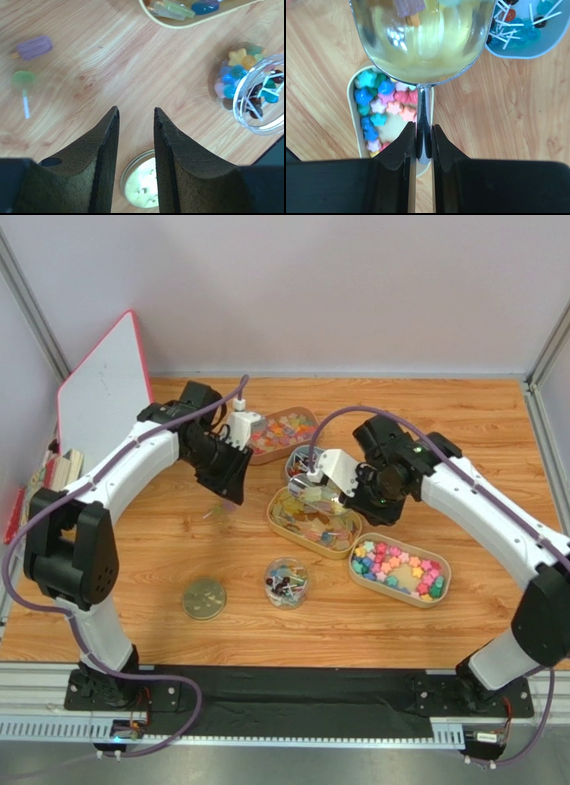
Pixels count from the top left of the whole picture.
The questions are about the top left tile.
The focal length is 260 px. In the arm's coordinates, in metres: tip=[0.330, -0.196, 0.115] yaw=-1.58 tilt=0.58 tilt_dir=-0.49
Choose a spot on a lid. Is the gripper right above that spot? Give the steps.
Lid: at (143, 184)
Spot straight below the gripper: (104, 60)
Offset right in the image ≈ 0.039 m
Offset up in the image ≈ -0.154 m
Image right, in the arm's axes = (cos(yaw), sin(yaw)) = (cos(-1.58), sin(-1.58)) = (-0.009, -1.000)
Image up, in the arm's axes = (-sin(yaw), cos(yaw)) = (1.000, -0.009)
Move = offset right * image right + offset up * image up = 0.039 * (-0.009, -1.000) + (-0.154) * (1.000, -0.009) = (-0.154, -0.038) m
Target = tip + move = (0.330, -0.196) + (-0.154, -0.038) = (0.176, -0.234) m
Length of the move = sqrt((-0.154)^2 + (-0.038)^2) = 0.159 m
Lined up (within 0.02 m)? 0.159 >= 0.02, so no
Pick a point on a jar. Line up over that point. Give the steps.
Jar: at (267, 91)
Spot straight below the gripper: (104, 60)
Offset right in the image ≈ 0.175 m
Offset up in the image ≈ -0.040 m
Image right, in the arm's axes = (cos(yaw), sin(yaw)) = (cos(-1.58), sin(-1.58)) = (-0.009, -1.000)
Image up, in the arm's axes = (-sin(yaw), cos(yaw)) = (1.000, -0.009)
Move = offset right * image right + offset up * image up = 0.175 * (-0.009, -1.000) + (-0.040) * (1.000, -0.009) = (-0.042, -0.175) m
Target = tip + move = (0.330, -0.196) + (-0.042, -0.175) = (0.288, -0.371) m
Length of the move = sqrt((-0.042)^2 + (-0.175)^2) = 0.180 m
Already lined up (within 0.02 m)? 0.180 >= 0.02, so no
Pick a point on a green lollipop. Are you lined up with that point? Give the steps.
Green lollipop: at (23, 82)
Spot straight below the gripper: (104, 60)
Offset right in the image ≈ -0.074 m
Offset up in the image ≈ -0.014 m
Image right, in the arm's axes = (cos(yaw), sin(yaw)) = (cos(-1.58), sin(-1.58)) = (-0.009, -1.000)
Image up, in the arm's axes = (-sin(yaw), cos(yaw)) = (1.000, -0.009)
Move = offset right * image right + offset up * image up = -0.074 * (-0.009, -1.000) + (-0.014) * (1.000, -0.009) = (-0.013, 0.074) m
Target = tip + move = (0.330, -0.196) + (-0.013, 0.074) = (0.317, -0.122) m
Length of the move = sqrt((-0.013)^2 + 0.074^2) = 0.075 m
Lined up (within 0.02 m)? 0.075 >= 0.02, so no
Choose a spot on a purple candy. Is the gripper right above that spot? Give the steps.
Purple candy: at (33, 47)
Spot straight below the gripper: (104, 60)
Offset right in the image ≈ -0.060 m
Offset up in the image ≈ 0.018 m
Image right, in the arm's axes = (cos(yaw), sin(yaw)) = (cos(-1.58), sin(-1.58)) = (-0.009, -1.000)
Image up, in the arm's axes = (-sin(yaw), cos(yaw)) = (1.000, -0.009)
Move = offset right * image right + offset up * image up = -0.060 * (-0.009, -1.000) + 0.018 * (1.000, -0.009) = (0.019, 0.060) m
Target = tip + move = (0.330, -0.196) + (0.019, 0.060) = (0.349, -0.136) m
Length of the move = sqrt(0.019^2 + 0.060^2) = 0.063 m
Lined up (within 0.02 m)? 0.063 >= 0.02, so no
